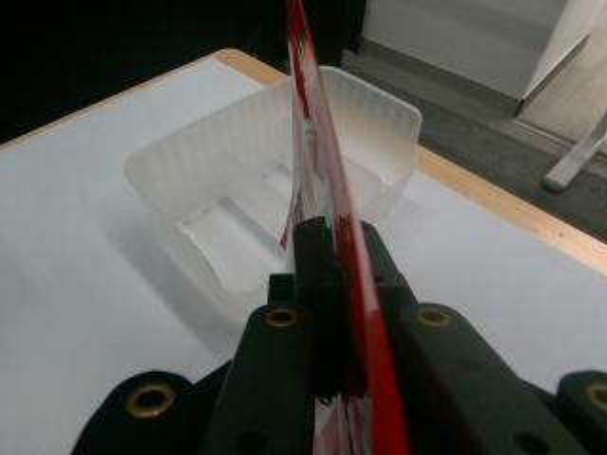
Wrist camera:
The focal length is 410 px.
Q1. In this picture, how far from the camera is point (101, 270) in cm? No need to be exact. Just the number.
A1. 36

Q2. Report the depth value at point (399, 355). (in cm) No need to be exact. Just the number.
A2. 7

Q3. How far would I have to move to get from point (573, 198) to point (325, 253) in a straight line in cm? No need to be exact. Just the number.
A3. 154

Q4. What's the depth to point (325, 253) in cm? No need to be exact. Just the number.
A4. 9

